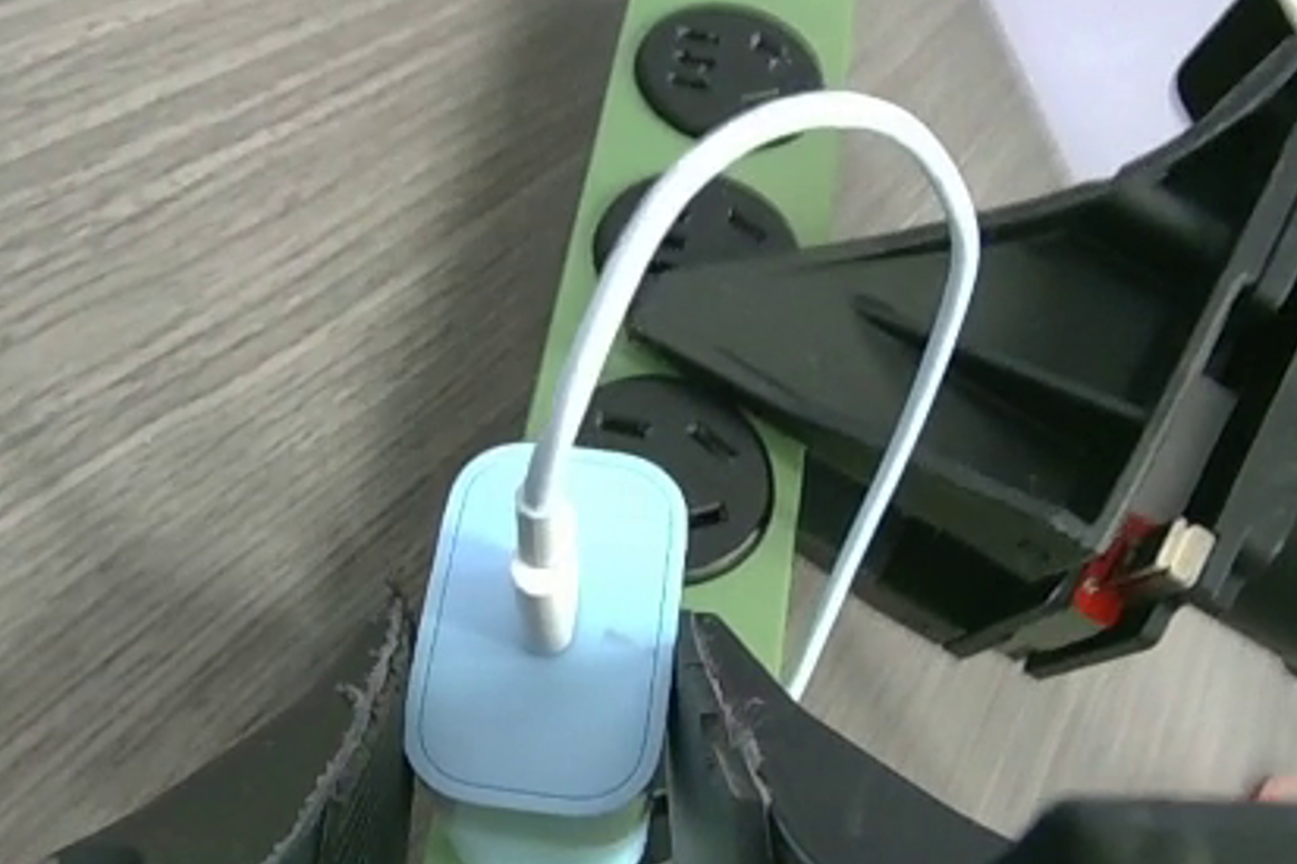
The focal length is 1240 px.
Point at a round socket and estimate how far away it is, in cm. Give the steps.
Location: (657, 419)
Endpoints: (627, 381), (755, 548)
Apparent size = √((755 − 627)² + (548 − 381)²) = 210 px
True size ≈ 3.4 cm
Distance = focal length × true size / apparent size = 1240 × 3.4 / 210 = 20.1 cm
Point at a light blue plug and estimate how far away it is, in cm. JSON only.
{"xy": [538, 749], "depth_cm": 12.3}
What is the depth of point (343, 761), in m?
0.10
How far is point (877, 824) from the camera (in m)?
0.08
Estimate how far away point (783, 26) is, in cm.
23.9
